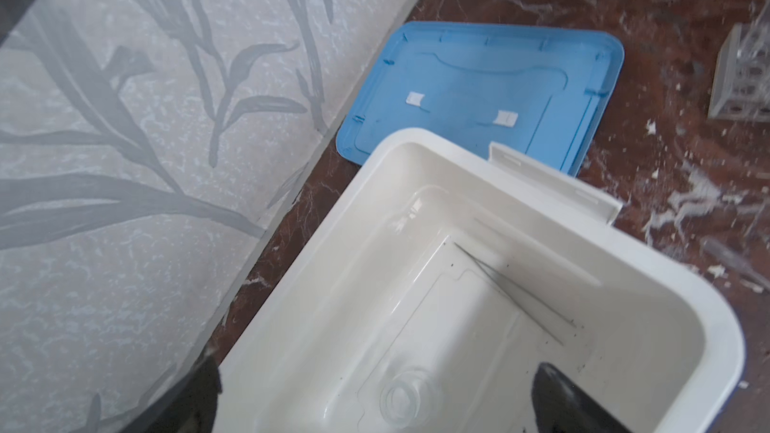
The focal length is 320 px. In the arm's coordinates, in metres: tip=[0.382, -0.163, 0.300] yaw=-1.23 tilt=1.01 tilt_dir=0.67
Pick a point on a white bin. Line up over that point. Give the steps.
White bin: at (467, 271)
Where the gripper would land: (500, 376)
Error right in the picture ≈ -0.018 m
Error up in the picture ≈ 0.102 m
Picture right, in the arm's axes = (cos(yaw), sin(yaw)) = (cos(-1.23), sin(-1.23)) = (0.334, -0.942)
Picture up, in the arm's axes = (-sin(yaw), cos(yaw)) = (0.942, 0.334)
Move = error right × picture right + error up × picture up = -0.018 × (0.334, -0.942) + 0.102 × (0.942, 0.334) = (0.090, 0.051) m
New position = tip + move = (0.382, -0.163) + (0.090, 0.051) = (0.472, -0.112) m
Distance to move = √(0.090² + 0.051²) = 0.103 m
Lined up to begin with (within 0.02 m)? 0.103 ≥ 0.02, so no
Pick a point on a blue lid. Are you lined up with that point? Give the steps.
Blue lid: at (517, 86)
Where the gripper would land: (500, 376)
Error right in the picture ≈ 0.079 m
Error up in the picture ≈ 0.317 m
Picture right, in the arm's axes = (cos(yaw), sin(yaw)) = (cos(-1.23), sin(-1.23)) = (0.334, -0.942)
Picture up, in the arm's axes = (-sin(yaw), cos(yaw)) = (0.942, 0.334)
Move = error right × picture right + error up × picture up = 0.079 × (0.334, -0.942) + 0.317 × (0.942, 0.334) = (0.325, 0.031) m
New position = tip + move = (0.382, -0.163) + (0.325, 0.031) = (0.707, -0.132) m
Distance to move = √(0.325² + 0.031²) = 0.326 m
Lined up (within 0.02 m)? 0.326 ≥ 0.02, so no
